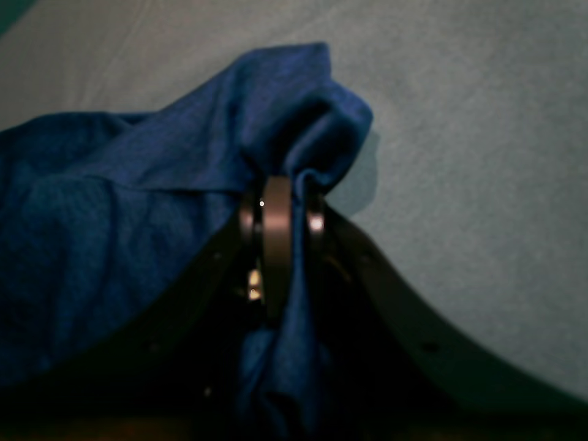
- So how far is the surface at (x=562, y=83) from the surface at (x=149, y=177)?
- ~139 mm
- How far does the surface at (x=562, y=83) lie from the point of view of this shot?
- ~93 mm
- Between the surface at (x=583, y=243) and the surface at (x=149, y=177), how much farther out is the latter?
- ~48 mm
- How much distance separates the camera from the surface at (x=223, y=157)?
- ~120 mm
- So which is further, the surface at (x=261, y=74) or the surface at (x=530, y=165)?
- The surface at (x=261, y=74)
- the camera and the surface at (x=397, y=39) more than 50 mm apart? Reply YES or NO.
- YES
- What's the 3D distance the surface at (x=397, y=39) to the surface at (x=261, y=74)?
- ~48 mm
